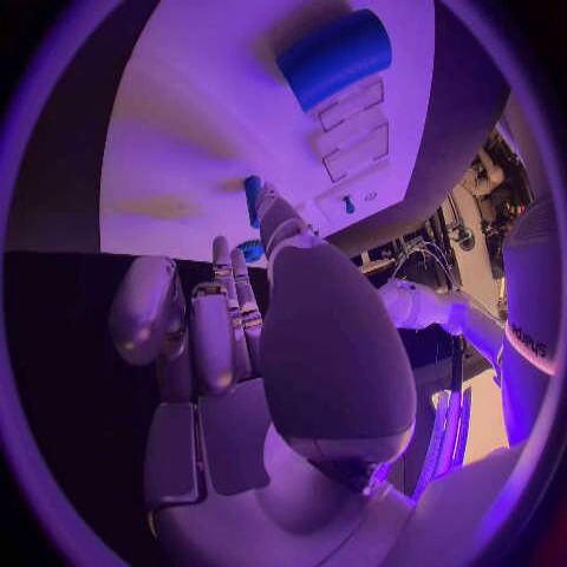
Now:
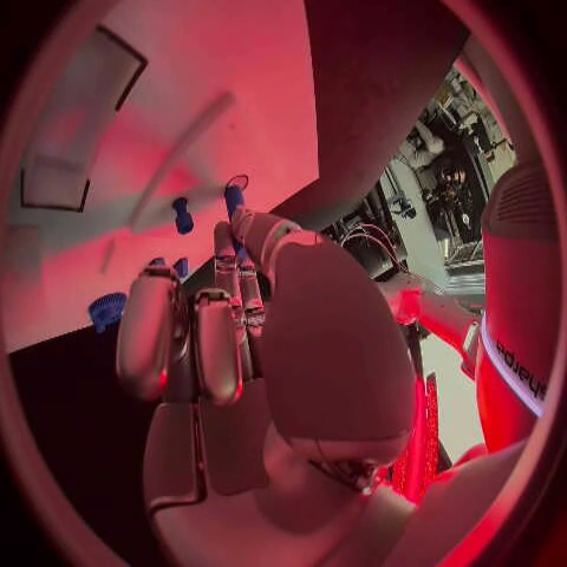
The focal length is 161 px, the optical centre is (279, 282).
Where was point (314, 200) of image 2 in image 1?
[395, 213]
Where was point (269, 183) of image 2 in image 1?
[380, 198]
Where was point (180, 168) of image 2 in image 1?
[358, 180]
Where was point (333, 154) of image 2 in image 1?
[414, 186]
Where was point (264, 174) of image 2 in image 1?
[380, 192]
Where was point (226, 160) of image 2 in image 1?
[373, 182]
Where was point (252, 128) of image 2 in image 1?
[387, 171]
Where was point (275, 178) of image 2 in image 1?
[383, 196]
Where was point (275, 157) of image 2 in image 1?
[388, 185]
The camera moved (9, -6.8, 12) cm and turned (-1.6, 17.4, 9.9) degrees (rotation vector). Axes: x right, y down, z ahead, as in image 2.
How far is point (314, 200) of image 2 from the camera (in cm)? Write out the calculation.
Match in image 1: (395, 213)
Lens distortion: too large to triangulate
Depth by eye ≈ 28.9 cm
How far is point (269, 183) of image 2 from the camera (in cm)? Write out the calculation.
Match in image 1: (380, 198)
Lens distortion: too large to triangulate
Depth by eye ≈ 16.4 cm
